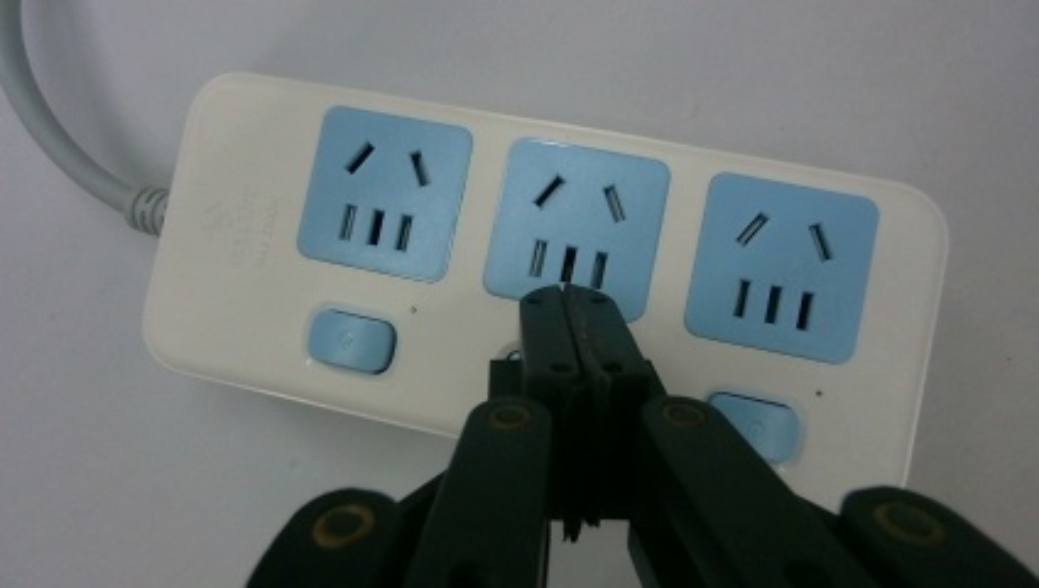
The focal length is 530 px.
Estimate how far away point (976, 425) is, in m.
0.13
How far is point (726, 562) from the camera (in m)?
0.05
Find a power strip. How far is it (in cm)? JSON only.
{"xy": [376, 214], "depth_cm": 11.4}
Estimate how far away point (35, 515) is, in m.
0.15
